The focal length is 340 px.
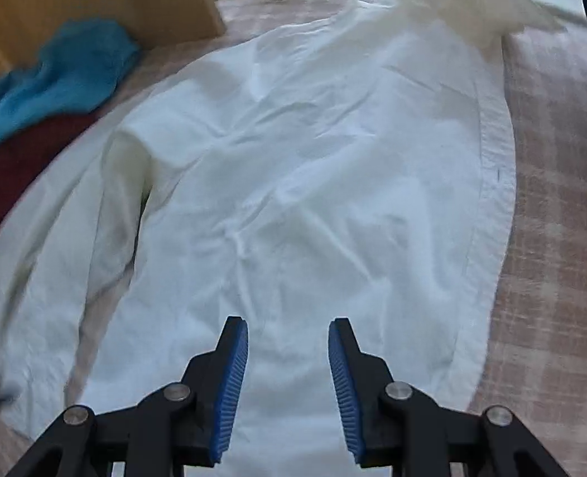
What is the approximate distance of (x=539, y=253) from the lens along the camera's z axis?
0.182 metres

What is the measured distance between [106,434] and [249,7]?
1.471 ft

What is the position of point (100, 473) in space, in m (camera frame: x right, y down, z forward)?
(-0.046, 0.057, 0.058)

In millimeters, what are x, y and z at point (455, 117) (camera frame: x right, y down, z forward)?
(127, -94, 236)

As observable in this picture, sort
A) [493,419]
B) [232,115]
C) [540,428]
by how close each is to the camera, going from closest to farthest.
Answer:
[493,419]
[540,428]
[232,115]

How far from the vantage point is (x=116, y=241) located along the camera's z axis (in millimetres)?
240

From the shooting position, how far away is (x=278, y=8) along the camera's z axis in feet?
1.131

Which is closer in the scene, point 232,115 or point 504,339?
point 504,339

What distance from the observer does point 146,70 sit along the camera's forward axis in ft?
1.198

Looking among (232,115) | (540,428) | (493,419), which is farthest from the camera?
(232,115)

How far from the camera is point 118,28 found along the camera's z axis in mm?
330

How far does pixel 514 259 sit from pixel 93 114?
16.80 inches

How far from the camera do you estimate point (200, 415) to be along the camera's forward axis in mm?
71

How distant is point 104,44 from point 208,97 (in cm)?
22.5

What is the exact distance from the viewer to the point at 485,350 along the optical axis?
0.168 m

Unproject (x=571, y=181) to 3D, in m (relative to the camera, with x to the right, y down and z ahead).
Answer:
(0.207, -0.042, 0.190)

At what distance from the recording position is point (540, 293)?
0.568 feet

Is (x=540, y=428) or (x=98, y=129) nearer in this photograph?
(x=540, y=428)

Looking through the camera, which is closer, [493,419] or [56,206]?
[493,419]

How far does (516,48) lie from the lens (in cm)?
24.7

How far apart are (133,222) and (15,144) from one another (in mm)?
205

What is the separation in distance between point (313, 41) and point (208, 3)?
12.4 centimetres

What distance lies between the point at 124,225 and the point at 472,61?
0.328 m
